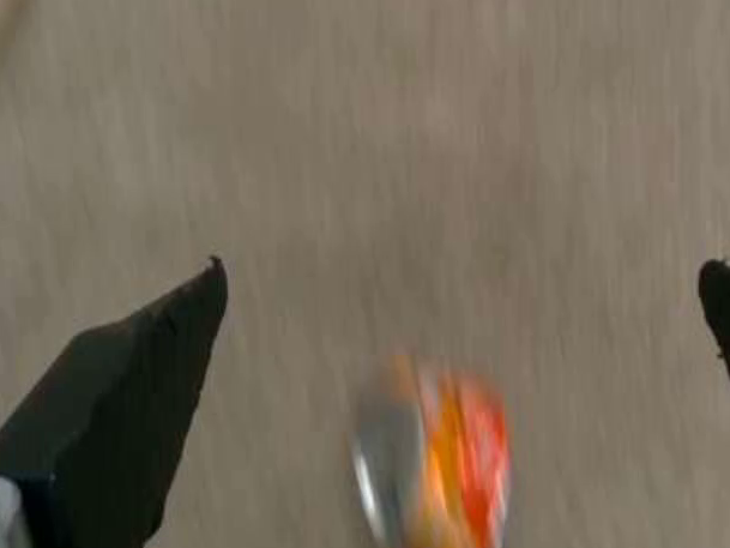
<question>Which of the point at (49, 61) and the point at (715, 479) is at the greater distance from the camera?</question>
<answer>The point at (49, 61) is further away.</answer>
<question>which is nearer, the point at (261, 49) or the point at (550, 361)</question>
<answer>The point at (550, 361), it seems.</answer>
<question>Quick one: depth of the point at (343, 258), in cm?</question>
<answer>That's 29.7 centimetres.</answer>
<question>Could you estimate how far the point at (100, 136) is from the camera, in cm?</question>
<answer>Close to 33.1 centimetres.</answer>
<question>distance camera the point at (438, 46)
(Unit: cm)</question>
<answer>32.4 centimetres, roughly.</answer>
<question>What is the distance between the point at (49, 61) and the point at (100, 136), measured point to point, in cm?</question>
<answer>About 5.1 centimetres.</answer>
